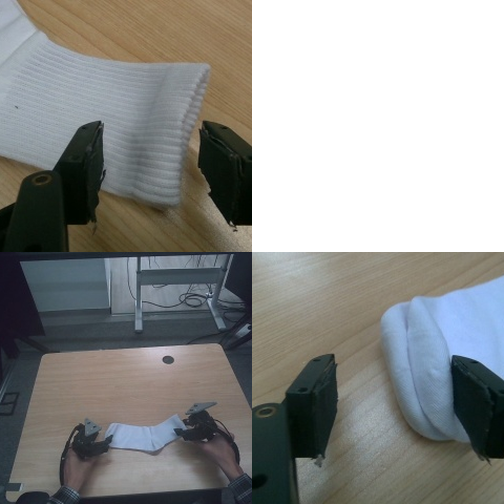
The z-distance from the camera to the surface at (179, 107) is 0.105 meters.
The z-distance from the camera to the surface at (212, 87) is 0.134 meters.
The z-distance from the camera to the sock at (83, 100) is 0.129 meters.
